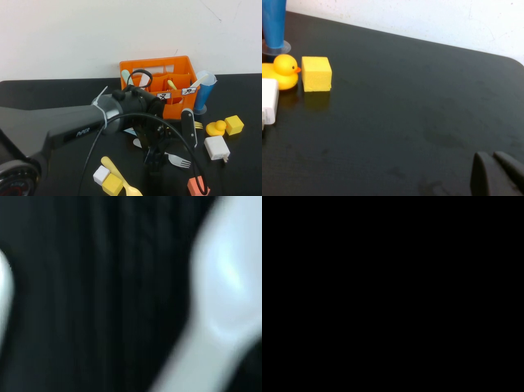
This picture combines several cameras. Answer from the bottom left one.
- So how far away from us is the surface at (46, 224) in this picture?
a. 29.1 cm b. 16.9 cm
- b
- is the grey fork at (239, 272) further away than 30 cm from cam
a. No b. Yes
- a
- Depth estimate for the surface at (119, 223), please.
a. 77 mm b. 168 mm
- b
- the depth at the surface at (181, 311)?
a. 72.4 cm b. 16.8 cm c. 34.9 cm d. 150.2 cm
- b
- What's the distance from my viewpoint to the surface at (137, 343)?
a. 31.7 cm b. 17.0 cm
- b
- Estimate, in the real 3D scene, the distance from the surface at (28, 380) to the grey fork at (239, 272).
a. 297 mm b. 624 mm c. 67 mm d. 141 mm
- c
